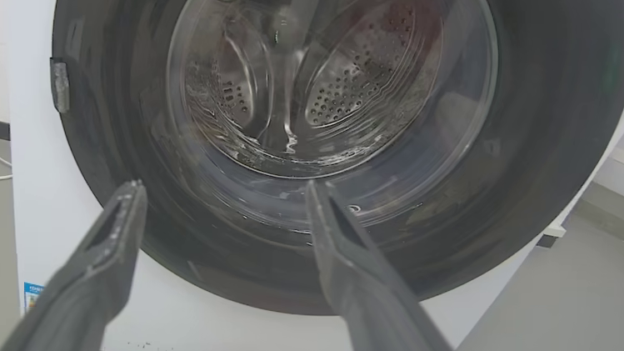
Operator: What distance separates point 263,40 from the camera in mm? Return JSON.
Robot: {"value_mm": 403}
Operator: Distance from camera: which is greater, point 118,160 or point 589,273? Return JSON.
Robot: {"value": "point 589,273"}
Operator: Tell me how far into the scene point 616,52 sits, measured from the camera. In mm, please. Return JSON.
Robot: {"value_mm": 359}
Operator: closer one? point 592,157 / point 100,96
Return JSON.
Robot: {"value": "point 100,96"}
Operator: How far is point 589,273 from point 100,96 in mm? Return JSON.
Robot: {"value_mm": 1399}
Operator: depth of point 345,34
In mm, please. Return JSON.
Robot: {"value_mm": 409}
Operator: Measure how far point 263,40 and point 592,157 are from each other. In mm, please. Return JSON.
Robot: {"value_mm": 316}
